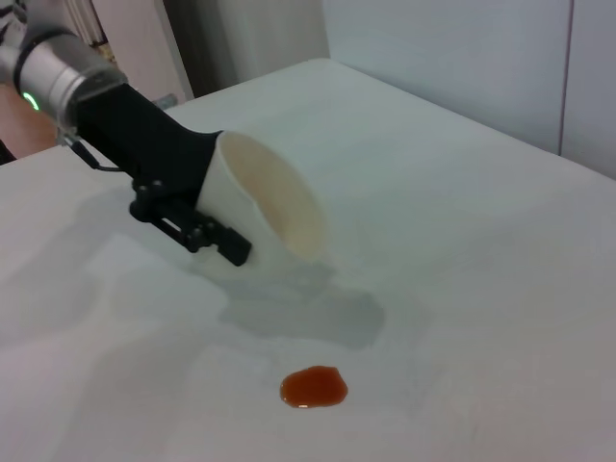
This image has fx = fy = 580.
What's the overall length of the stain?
Maybe 4.3 cm.
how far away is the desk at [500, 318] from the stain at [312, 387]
Estimated: 13.7 cm.
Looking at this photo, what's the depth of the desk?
It's roughly 40.0 cm from the lens.
